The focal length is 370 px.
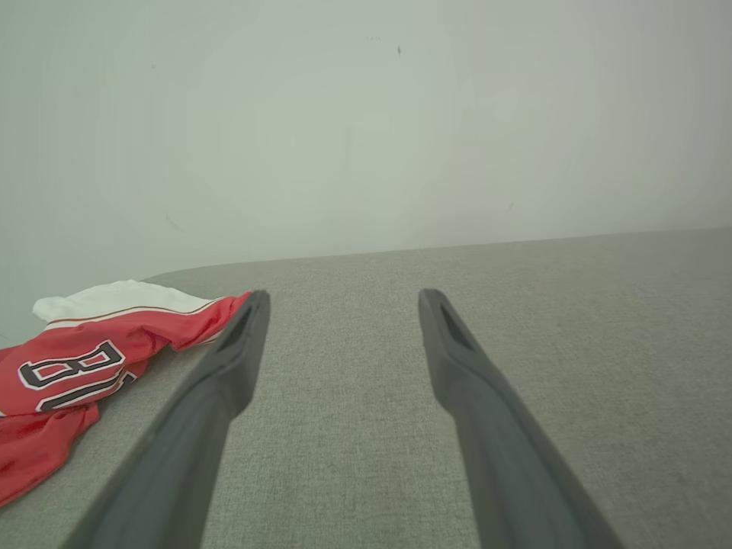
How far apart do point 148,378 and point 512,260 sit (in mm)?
385

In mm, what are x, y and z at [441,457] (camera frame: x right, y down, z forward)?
(44, 108, 216)

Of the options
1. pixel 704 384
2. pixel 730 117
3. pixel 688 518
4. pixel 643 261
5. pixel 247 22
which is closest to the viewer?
pixel 688 518

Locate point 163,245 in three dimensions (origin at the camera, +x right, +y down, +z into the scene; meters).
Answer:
(-0.358, -0.051, 0.629)

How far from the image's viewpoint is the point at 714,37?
0.568m

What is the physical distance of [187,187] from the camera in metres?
0.596

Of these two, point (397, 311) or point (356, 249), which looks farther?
point (356, 249)

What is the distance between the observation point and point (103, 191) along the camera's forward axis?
586mm

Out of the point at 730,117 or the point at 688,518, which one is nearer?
the point at 688,518

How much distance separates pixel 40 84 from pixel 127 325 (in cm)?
52.0

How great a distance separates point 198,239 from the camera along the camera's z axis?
2.068ft

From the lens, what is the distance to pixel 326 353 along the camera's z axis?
296 millimetres

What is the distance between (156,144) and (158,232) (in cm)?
14.5

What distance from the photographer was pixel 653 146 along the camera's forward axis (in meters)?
0.625

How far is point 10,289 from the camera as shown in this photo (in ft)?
2.082

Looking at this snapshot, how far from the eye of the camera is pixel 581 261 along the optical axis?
16.61 inches

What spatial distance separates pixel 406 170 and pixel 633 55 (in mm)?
371

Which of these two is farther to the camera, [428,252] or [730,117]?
[730,117]

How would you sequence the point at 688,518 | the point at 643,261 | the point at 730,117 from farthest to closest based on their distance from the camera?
the point at 730,117 → the point at 643,261 → the point at 688,518

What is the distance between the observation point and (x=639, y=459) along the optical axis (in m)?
0.212

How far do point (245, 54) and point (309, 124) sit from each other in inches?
5.17

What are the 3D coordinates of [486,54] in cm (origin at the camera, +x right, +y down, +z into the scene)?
(17.4, -32.0, 55.7)

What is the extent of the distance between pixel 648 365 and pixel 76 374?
40.6 centimetres
